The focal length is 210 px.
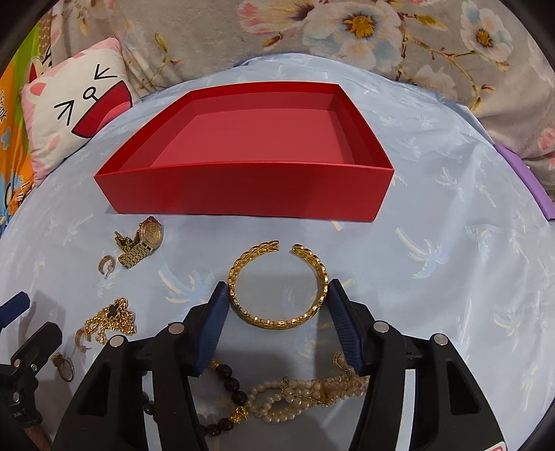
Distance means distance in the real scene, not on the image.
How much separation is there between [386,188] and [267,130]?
0.607ft

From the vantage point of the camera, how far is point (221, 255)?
0.466ft

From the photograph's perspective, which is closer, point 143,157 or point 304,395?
point 304,395

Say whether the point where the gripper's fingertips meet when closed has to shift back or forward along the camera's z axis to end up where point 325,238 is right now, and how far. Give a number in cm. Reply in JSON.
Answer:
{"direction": "forward", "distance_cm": 1.9}

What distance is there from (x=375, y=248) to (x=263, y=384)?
11.5cm

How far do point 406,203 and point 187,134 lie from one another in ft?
0.951

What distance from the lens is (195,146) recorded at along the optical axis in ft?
0.784

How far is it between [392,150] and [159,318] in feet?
0.960

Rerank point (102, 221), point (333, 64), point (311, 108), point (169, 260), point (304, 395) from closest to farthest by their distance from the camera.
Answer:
point (304, 395), point (169, 260), point (102, 221), point (311, 108), point (333, 64)

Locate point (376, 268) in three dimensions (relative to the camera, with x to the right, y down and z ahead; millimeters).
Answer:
(65, 23, 132)

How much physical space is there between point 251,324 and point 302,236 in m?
0.070

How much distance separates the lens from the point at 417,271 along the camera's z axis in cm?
12.8

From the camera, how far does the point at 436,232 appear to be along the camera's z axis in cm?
14.8

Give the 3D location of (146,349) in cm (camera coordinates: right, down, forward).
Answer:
(-5.3, 4.6, 6.4)

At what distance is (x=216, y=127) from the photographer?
0.892 ft

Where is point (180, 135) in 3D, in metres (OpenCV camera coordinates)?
(-0.142, -0.141, 0.265)

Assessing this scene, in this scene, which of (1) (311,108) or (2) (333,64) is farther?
(2) (333,64)

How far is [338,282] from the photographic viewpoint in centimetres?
11.3

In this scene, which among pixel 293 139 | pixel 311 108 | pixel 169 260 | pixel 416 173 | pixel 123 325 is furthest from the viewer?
pixel 311 108

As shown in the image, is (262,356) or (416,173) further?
(416,173)

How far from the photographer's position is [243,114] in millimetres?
295

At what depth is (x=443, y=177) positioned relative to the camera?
19.4 cm

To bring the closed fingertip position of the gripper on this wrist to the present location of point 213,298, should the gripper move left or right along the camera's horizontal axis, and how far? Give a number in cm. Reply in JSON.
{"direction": "left", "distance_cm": 3.4}

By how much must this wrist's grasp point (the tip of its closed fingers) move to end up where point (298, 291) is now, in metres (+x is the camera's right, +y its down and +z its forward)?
(0.010, -0.002, -0.004)

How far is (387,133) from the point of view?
25.7 cm

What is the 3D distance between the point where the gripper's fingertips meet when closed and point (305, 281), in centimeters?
1.7

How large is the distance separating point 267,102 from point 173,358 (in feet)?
1.144
